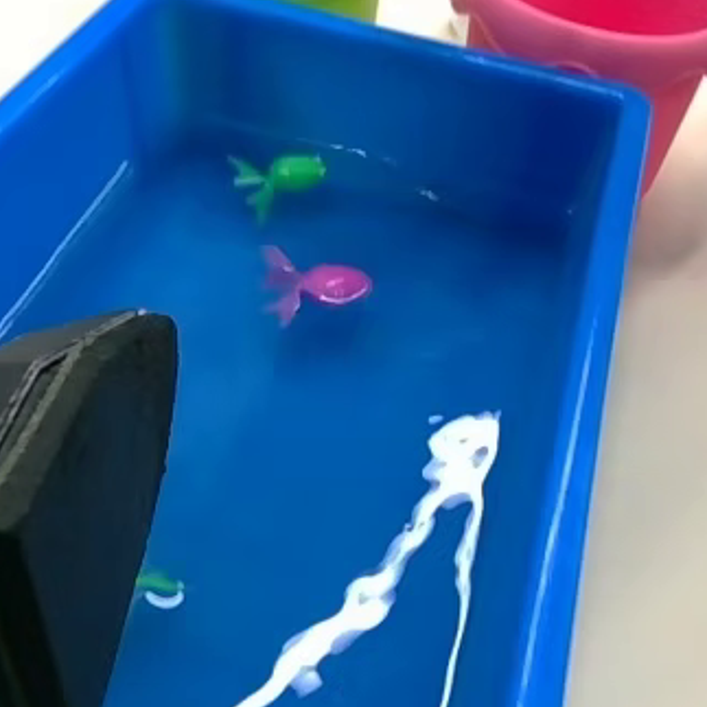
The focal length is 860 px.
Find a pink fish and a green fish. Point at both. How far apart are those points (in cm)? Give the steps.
Pink fish: at (338, 285), depth: about 27.5 cm
Green fish: at (294, 171), depth: about 31.2 cm
Offset across the image: about 4.9 cm
Depth offset = 31.2 - 27.5 = 3.7 cm
Straight-line distance = sqrt(offset across the image^2 + depth offset^2) = sqrt(4.9^2 + 3.7^2) = 6.1 cm
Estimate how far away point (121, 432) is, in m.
0.076
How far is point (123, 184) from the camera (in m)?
0.297
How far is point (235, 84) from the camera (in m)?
0.306
